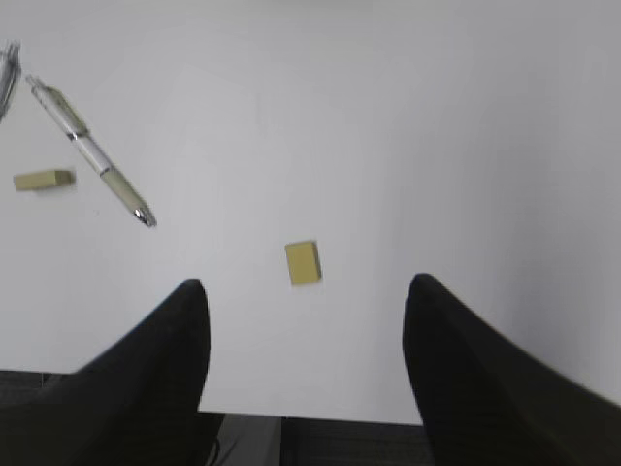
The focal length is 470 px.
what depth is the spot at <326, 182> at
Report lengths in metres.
Estimated at 0.365 m.
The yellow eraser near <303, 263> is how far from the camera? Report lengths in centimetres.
Roughly 36.0 cm.
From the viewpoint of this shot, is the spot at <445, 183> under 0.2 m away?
No
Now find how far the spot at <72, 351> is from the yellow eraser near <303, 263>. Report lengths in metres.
Around 0.199 m, point to point.
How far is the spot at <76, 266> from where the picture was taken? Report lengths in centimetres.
Approximately 37.6 cm.
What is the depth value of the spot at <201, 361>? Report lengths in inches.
Approximately 4.4 in.
